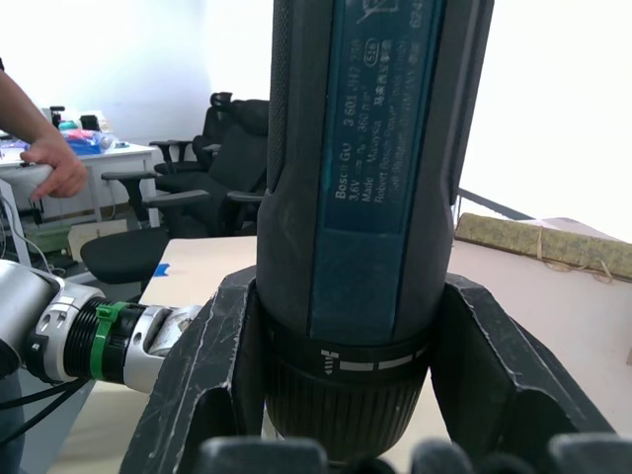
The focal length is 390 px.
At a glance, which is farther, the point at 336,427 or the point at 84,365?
the point at 84,365

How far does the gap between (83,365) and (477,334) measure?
0.279 metres

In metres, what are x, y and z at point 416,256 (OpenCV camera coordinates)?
(0.016, 0.004, 0.065)

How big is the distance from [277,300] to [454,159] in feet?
0.127

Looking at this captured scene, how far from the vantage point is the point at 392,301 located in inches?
2.61

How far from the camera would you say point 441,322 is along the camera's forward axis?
0.255 ft

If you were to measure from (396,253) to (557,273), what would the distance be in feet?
1.958

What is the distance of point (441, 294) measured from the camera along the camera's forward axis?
0.248 feet

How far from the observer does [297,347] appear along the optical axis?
0.071 m

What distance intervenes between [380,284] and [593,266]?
0.621 meters

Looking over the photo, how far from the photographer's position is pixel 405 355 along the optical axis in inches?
2.83

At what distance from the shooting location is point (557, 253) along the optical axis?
0.585 metres

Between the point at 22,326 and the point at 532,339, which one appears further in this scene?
the point at 22,326

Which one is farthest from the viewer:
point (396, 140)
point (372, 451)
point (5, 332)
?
point (5, 332)

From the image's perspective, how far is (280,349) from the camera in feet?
0.241

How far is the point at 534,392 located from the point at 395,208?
0.110ft

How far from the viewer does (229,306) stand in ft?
0.229

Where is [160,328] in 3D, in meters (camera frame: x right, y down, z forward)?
(-0.113, 0.066, 0.270)

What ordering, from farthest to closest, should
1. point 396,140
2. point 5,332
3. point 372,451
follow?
point 5,332
point 372,451
point 396,140

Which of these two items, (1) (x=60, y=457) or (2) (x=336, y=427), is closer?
(2) (x=336, y=427)

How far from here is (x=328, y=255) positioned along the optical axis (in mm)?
64

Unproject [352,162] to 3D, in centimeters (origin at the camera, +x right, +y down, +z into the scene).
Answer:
(0.5, -1.1, 6.0)

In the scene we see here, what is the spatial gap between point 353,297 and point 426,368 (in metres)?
0.027
